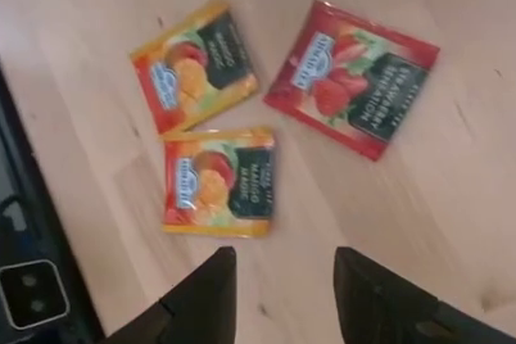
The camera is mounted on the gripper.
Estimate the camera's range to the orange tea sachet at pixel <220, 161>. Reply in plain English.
The orange tea sachet at pixel <220, 161> lies at roughly 25.8 cm from the camera.
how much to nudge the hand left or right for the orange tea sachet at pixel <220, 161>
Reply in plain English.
To line the gripper up with the orange tea sachet at pixel <220, 161>, it needs to move 3.3 cm to the left.
